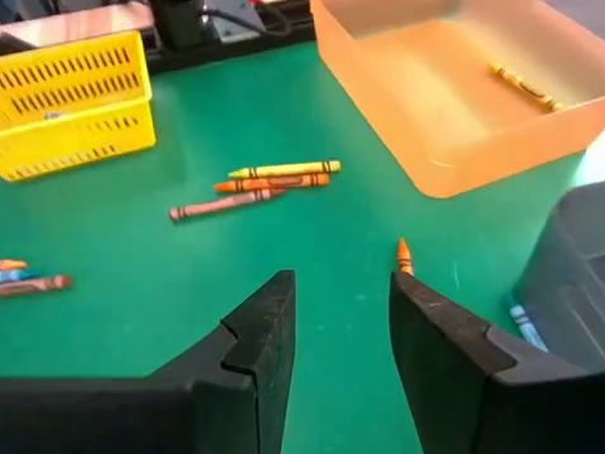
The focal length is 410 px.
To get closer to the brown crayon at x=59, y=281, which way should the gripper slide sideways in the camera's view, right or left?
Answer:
left
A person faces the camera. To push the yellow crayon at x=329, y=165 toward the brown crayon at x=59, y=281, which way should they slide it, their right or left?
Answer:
right
